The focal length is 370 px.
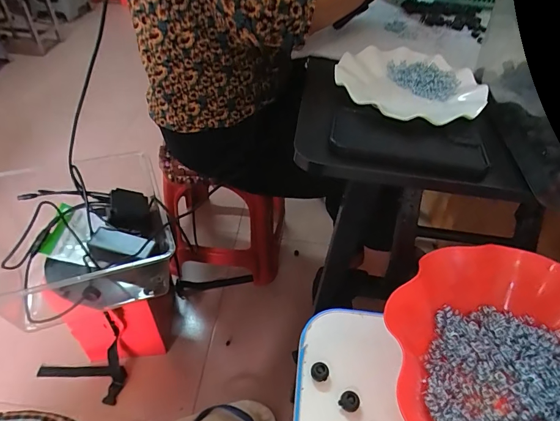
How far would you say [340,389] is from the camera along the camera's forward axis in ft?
1.06

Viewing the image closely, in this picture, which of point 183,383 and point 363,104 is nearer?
point 363,104

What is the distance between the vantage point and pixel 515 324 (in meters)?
0.36

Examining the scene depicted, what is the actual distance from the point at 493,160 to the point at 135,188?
2.547 feet

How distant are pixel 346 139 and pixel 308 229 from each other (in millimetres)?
1024

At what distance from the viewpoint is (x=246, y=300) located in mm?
1094

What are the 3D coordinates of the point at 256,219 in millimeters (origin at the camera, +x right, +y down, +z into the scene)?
(-62, 25, 983)

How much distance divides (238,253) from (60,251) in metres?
0.45

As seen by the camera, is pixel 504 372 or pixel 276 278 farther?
pixel 276 278

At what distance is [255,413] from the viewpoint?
2.856ft

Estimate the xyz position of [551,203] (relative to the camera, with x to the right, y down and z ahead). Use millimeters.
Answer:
(261, -7, 359)

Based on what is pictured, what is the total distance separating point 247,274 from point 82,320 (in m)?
0.46

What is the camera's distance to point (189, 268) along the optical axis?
108.9 cm

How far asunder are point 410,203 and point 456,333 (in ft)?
0.69

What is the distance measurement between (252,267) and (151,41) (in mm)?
681

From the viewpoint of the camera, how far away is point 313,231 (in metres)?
1.46

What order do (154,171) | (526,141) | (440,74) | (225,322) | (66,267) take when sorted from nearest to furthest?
(526,141) → (440,74) → (66,267) → (154,171) → (225,322)

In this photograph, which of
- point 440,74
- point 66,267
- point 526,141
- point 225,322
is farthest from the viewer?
point 225,322

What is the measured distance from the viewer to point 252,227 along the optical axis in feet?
3.30

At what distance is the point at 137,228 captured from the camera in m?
0.82

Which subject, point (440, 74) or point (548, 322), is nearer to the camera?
point (548, 322)

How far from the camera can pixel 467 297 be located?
0.37 metres

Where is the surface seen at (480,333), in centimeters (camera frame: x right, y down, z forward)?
(19.0, 11.7, 35.3)
